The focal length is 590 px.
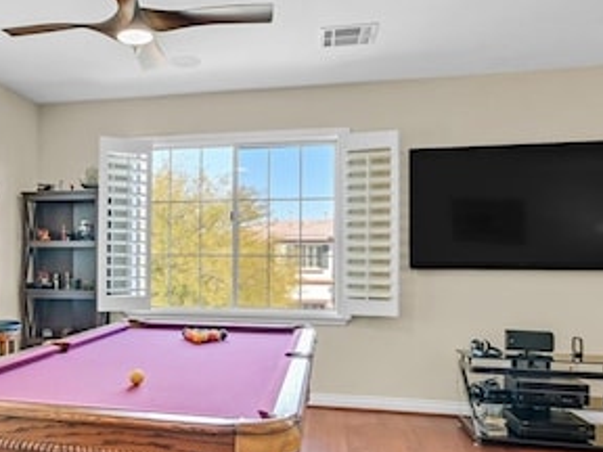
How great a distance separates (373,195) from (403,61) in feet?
3.37

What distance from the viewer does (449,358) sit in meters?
5.07

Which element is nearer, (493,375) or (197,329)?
(197,329)

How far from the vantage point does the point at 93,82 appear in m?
4.76

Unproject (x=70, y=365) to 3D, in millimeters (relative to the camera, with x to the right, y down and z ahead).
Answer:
(-1020, 614, 2428)

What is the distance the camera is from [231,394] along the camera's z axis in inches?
80.4

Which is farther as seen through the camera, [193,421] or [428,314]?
[428,314]

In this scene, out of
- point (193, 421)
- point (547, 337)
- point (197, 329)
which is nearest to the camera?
point (193, 421)

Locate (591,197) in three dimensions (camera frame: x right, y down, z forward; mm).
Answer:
(2073, -194, 5048)

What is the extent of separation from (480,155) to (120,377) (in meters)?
3.68

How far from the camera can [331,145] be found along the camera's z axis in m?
5.21

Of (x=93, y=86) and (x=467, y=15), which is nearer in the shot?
(x=467, y=15)

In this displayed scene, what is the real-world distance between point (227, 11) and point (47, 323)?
11.8 ft

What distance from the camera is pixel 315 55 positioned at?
4477mm

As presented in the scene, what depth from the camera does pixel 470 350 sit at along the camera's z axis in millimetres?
4862

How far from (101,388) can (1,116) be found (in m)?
3.49

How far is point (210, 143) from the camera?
525 cm

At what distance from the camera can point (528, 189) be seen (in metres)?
5.06

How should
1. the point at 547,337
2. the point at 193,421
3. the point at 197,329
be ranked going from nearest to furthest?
1. the point at 193,421
2. the point at 197,329
3. the point at 547,337

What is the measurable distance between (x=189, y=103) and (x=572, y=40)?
2.86 m

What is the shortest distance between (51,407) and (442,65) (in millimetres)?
4105

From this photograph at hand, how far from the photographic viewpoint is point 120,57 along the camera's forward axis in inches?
165

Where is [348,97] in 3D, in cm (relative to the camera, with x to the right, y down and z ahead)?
(34, -107, 523)
